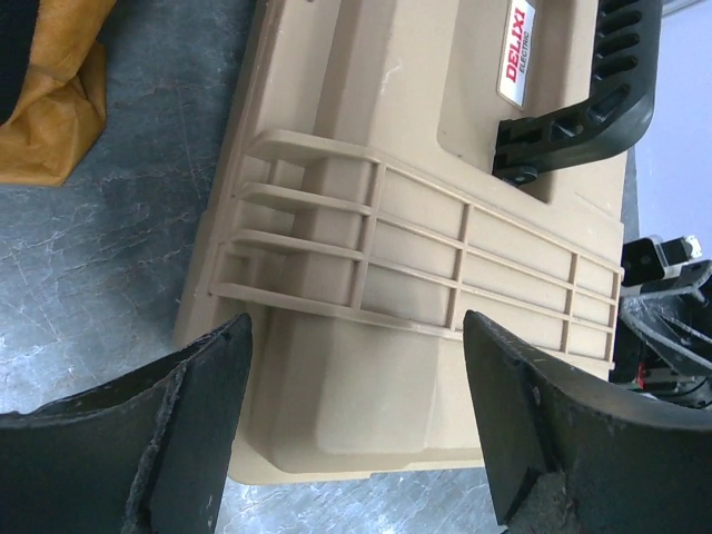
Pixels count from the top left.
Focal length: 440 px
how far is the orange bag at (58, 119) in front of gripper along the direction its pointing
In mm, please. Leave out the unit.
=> 159
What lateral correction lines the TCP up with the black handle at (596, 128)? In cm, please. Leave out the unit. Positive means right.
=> 10.4
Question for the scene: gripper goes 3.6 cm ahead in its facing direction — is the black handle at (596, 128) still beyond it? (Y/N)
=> Y
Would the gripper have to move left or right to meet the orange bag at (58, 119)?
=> left
